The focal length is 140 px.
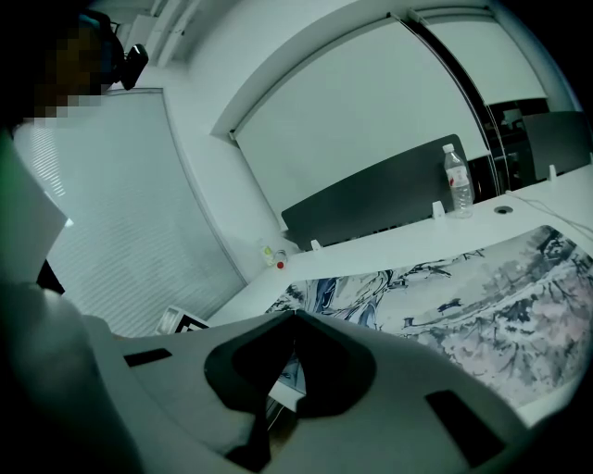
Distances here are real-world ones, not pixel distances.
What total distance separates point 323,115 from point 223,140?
71.5cm

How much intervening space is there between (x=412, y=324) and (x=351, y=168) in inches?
25.74

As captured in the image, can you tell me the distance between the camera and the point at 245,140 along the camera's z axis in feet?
2.64

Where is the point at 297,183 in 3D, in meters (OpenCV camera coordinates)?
(0.014, -0.327, 0.771)

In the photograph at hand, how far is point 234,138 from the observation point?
2.743ft

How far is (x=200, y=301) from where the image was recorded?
1.829 feet

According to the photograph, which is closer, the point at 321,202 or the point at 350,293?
the point at 350,293

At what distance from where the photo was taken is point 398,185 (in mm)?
395

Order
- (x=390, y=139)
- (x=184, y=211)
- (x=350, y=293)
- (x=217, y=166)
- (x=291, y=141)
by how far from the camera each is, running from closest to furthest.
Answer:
(x=350, y=293)
(x=390, y=139)
(x=184, y=211)
(x=291, y=141)
(x=217, y=166)

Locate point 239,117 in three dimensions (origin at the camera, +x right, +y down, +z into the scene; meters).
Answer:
(-0.380, -0.842, 0.732)

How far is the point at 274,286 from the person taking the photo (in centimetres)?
54.3

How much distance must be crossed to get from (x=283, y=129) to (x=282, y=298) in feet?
2.77

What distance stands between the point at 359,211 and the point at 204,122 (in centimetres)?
116.4

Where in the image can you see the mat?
(463, 305)

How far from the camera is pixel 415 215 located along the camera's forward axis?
40.6cm

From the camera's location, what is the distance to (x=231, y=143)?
33.77 inches

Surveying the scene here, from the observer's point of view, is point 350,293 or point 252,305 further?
point 252,305

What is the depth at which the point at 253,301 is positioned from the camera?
0.50m
